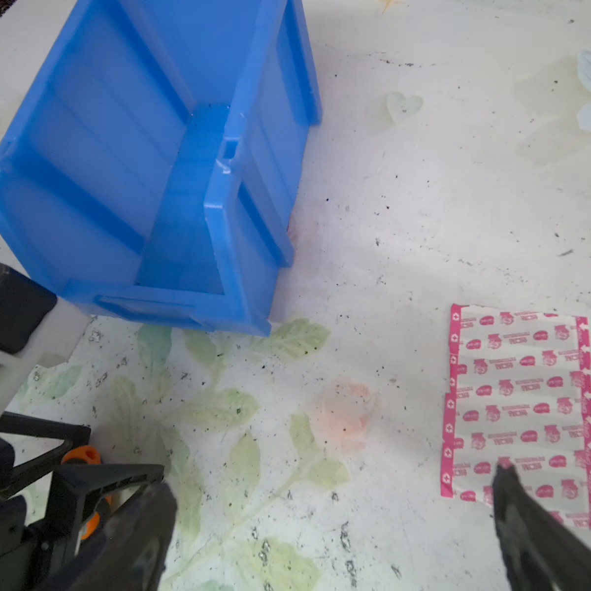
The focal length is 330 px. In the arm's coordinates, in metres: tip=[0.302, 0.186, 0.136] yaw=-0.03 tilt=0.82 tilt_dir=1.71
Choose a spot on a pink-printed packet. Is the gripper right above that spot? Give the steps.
Pink-printed packet: pixel (518, 401)
Spot straight below the gripper: (366, 462)
Offset right in the picture: about 0.097 m
Offset up in the picture: about 0.034 m
Picture right, in the arm's axes = (cos(yaw), sin(yaw)) = (cos(-0.03), sin(-0.03)) = (1.000, -0.030)
Picture up, in the arm's axes = (-sin(yaw), cos(yaw)) = (0.030, 1.000)
Move = offset right * picture right + offset up * picture up = 0.097 * (1.000, -0.030) + 0.034 * (0.030, 1.000) = (0.098, 0.031) m
Target = tip + move = (0.302, 0.186) + (0.098, 0.031) = (0.400, 0.217) m
Distance to move = sqrt(0.098^2 + 0.031^2) = 0.103 m
Lined up (within 0.02 m)? 0.103 >= 0.02, so no
